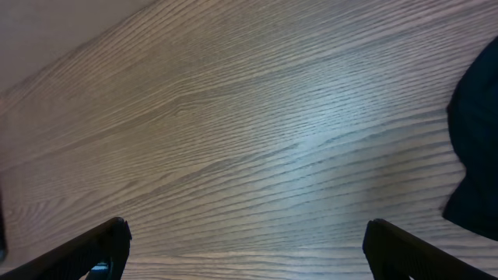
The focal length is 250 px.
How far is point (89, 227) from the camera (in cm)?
44.2
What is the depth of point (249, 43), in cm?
31.9
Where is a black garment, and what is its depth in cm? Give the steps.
Pixel: (471, 210)
Edges: (470, 66), (470, 229)
Size in pixels = 229 - 66 = 163 px
Real size ≈ 15.0 cm
Distance = focal length * real size / size in pixels = 250 * 15.0 / 163 = 23.0 cm
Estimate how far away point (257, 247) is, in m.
0.318
